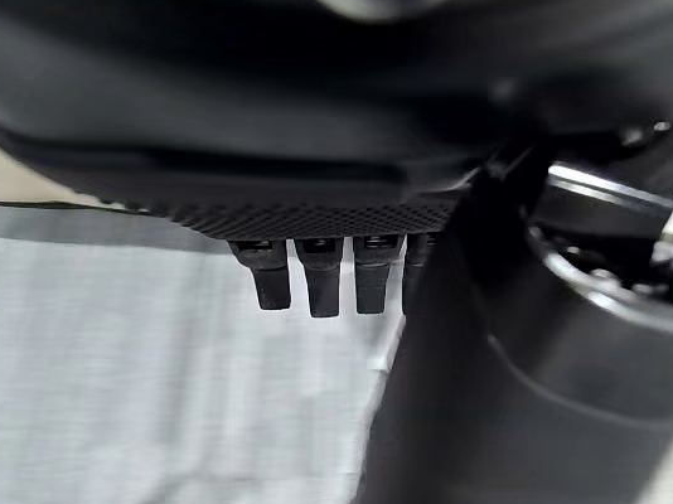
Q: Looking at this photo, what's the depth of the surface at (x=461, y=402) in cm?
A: 6.2cm
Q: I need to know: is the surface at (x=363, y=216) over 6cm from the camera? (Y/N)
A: Y
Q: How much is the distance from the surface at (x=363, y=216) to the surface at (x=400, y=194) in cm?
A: 1.1cm
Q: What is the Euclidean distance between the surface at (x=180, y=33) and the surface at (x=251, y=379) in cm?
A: 65.3cm
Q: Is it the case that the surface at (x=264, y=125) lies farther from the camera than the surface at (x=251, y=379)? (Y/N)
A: N
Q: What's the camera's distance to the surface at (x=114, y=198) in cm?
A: 6.8cm
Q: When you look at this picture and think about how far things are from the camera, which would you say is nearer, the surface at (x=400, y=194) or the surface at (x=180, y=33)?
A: The surface at (x=180, y=33)
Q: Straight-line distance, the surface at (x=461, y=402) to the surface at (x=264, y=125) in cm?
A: 5.3cm
